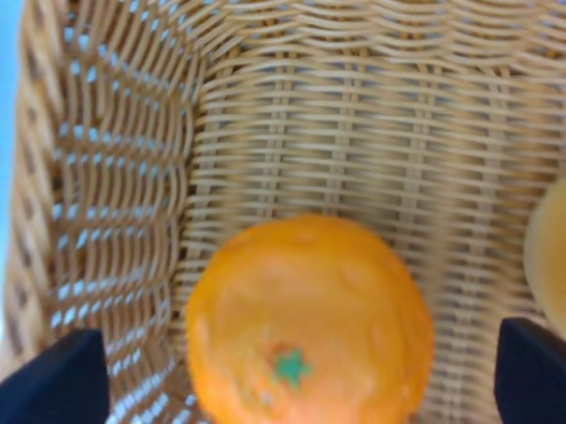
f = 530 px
Question: Depth of the spot at pixel (x=491, y=317) from the viewer? No need to be exact. Reply in plain English.
Answer: I'd say 7 inches.

Question: the spot at pixel (x=461, y=85) vs the spot at pixel (x=528, y=395), which is further away
Reply in plain English.
Answer: The spot at pixel (x=461, y=85).

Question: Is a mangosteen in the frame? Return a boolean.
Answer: false

